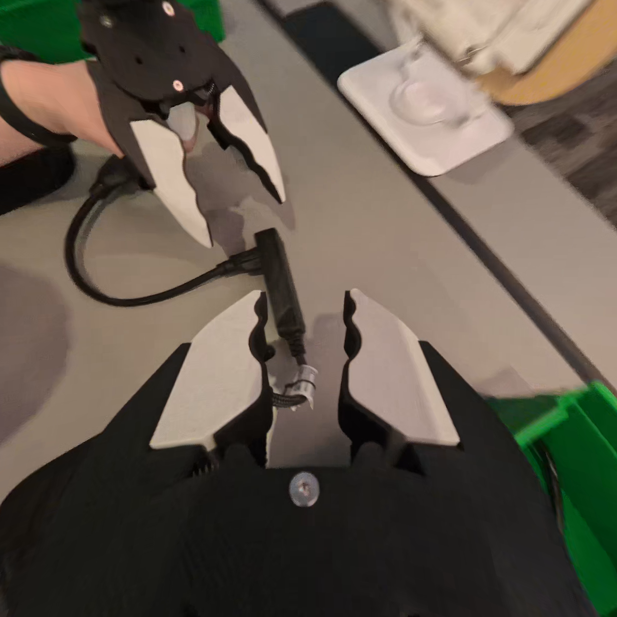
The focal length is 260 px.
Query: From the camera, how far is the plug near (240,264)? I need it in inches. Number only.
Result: 11.6
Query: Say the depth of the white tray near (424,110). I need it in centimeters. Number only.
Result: 37.1
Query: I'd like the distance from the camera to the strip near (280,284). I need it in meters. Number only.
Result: 0.269
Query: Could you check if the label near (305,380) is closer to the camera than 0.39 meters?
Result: yes
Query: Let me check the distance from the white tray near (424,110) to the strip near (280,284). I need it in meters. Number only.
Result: 0.341
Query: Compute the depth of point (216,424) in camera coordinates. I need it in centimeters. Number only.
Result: 6.6
